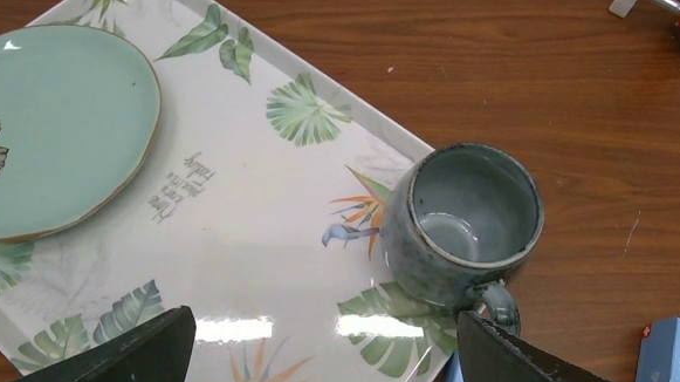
1. Horizontally in the frame, is the leaf-patterned tray near column 246, row 222 to the right or left of the hand? Answer in JSON.
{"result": "left"}
2. Toward which side of the photo does the grey mug have to be moved to sit in line with the gripper? Answer in JSON.
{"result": "left"}
3. Is the grey mug sitting left or right of the pale green plate near column 64, row 96 in the photo? Answer in JSON.
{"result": "right"}
